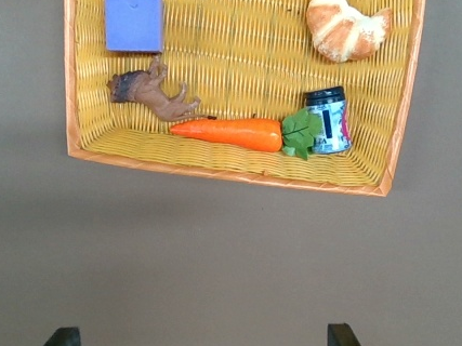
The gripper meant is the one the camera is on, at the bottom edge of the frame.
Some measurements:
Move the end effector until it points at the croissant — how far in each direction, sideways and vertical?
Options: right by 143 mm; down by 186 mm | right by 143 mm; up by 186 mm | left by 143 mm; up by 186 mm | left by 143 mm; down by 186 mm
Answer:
right by 143 mm; up by 186 mm
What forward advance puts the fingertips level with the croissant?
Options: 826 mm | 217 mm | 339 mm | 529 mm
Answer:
339 mm
